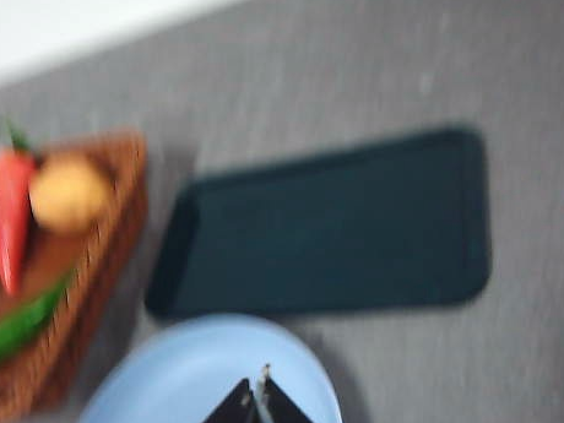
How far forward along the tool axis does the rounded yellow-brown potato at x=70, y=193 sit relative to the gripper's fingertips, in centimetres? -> Approx. 38.5 cm.
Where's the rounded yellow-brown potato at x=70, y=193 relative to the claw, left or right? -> Left.
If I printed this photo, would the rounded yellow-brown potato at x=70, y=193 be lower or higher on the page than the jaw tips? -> Higher.
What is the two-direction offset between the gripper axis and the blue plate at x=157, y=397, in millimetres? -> 73 mm to the left / 155 mm down.
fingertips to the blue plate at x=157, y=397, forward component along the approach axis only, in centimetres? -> Approx. 23.9 cm.
